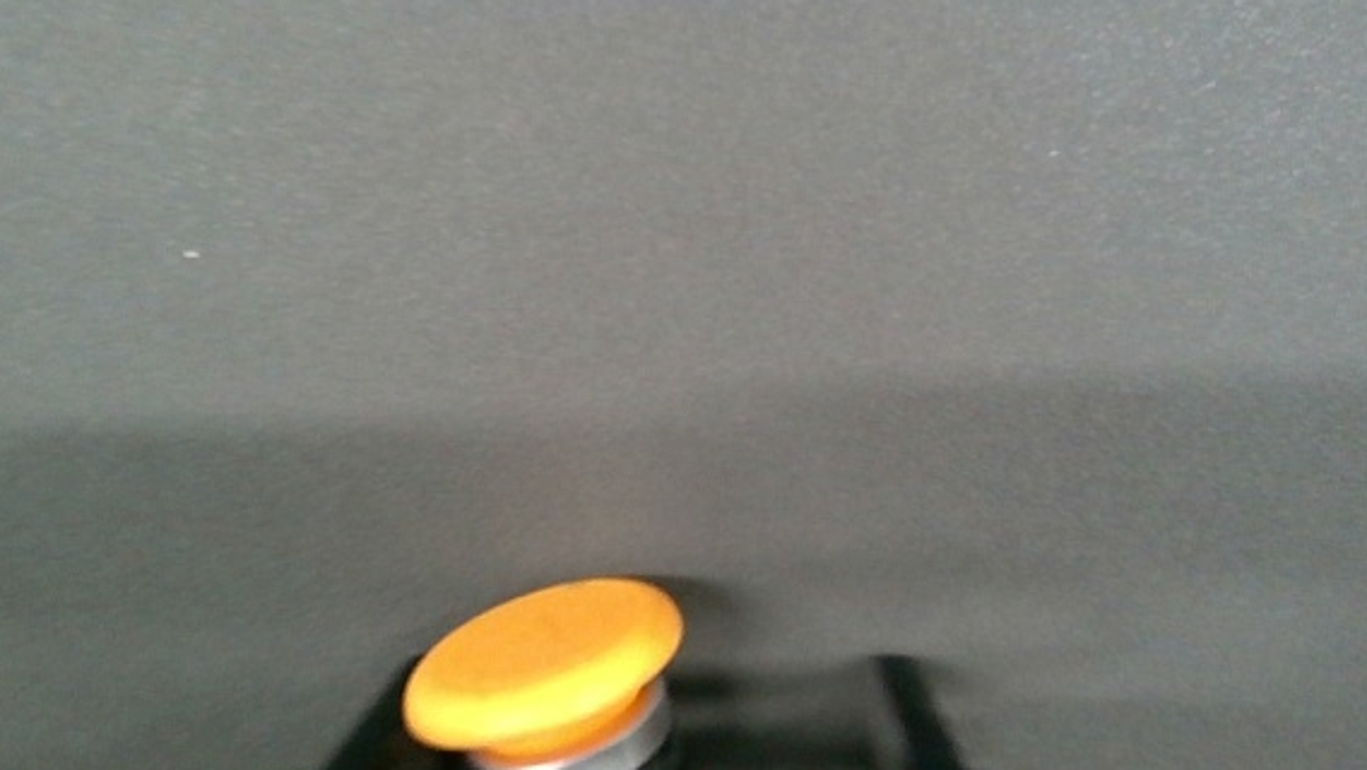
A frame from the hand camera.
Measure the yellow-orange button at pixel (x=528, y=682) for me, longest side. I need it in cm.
~4.0 centimetres

